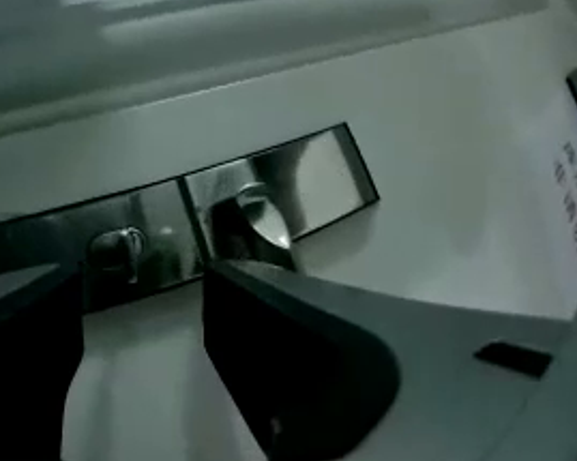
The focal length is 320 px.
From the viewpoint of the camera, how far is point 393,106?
0.317 meters

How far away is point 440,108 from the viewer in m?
0.350

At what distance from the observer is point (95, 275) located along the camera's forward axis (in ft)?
0.584

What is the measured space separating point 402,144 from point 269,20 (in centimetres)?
17.0

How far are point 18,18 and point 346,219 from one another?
0.323 metres

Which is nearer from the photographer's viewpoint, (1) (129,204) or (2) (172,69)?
(1) (129,204)

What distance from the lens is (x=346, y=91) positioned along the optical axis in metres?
0.292

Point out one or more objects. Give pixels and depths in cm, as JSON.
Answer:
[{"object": "plate", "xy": [299, 179], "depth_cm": 24.6}]

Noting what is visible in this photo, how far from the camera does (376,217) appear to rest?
11.53 inches

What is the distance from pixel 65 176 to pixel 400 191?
27.2cm

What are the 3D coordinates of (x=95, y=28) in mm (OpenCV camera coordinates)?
(-146, -157, 191)

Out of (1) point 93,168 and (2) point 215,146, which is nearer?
(1) point 93,168

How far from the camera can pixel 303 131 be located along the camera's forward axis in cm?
26.1

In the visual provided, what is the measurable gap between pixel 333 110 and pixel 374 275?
0.451 feet

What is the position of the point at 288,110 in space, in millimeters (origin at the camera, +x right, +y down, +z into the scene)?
(4, -93, 258)

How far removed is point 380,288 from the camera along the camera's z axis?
0.290 meters

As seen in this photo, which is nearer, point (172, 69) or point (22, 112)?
point (22, 112)

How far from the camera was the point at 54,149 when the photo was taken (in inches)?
6.78
